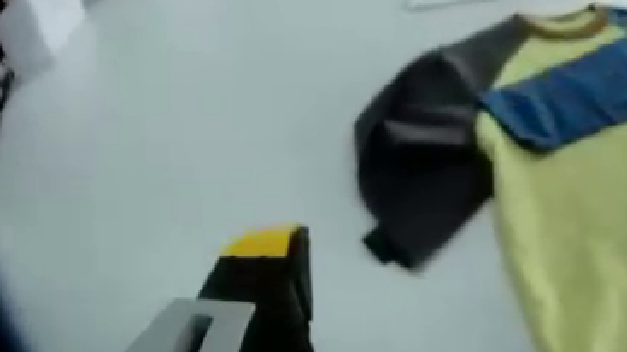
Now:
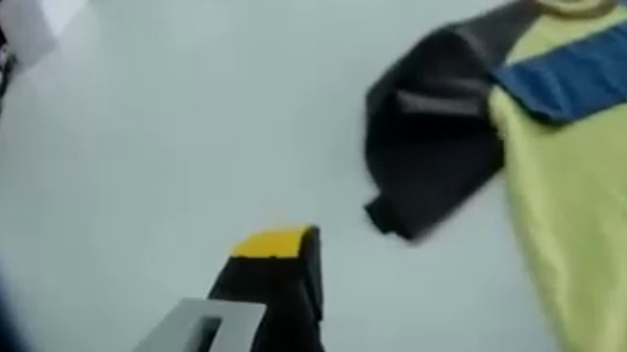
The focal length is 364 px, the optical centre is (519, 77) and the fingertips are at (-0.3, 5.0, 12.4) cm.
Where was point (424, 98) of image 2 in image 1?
[411, 127]
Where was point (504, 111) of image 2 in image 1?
[492, 139]
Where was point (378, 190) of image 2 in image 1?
[373, 221]
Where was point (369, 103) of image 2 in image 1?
[358, 132]
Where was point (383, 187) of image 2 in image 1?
[378, 217]
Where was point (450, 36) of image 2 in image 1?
[437, 61]
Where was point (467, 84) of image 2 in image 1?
[454, 111]
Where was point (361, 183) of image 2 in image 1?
[354, 209]
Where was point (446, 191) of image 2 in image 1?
[437, 221]
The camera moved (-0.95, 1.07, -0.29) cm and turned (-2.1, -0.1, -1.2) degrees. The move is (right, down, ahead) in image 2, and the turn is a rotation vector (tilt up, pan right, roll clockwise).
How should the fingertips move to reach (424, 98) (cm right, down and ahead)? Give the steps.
In image 1: (411, 127)
Lens distortion: small
Corrected for the turn = (411, 127) rotated by (2.1, 0.1, 1.2) degrees = (411, 111)
Shift in x = 411 - 424 = -13 px
Pixels from centre = 411 - 519 = -108 px
Depth = (focal length × move right - pixels from centre × move ahead) / shift = (364 × (-0.95) - (-108) × (-0.29)) / (-13) = (-345.8 - 31.32) / (-13) = -377.12 / (-13) = 29.0 cm
Right of the camera ≈ -7.8 cm
Down from the camera ≈ 1.7 cm
Offset = (right, down, depth) - fingertips = (-7.8, 1.7, 29.0) - (-0.3, 5.0, 12.4) = (-7.5, -3.3, 16.6) cm
Between the fingers? no
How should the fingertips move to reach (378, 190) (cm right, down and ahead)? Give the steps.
In image 1: (373, 221)
Lens distortion: too large to triangulate
Estimated depth ≈ 23.8 cm
Right of the camera ≈ -10.1 cm
Down from the camera ≈ 8.1 cm
Offset = (right, down, depth) - fingertips = (-10.1, 8.1, 23.8) - (-0.3, 5.0, 12.4) = (-9.8, 3.1, 11.4) cm
Between the fingers? no
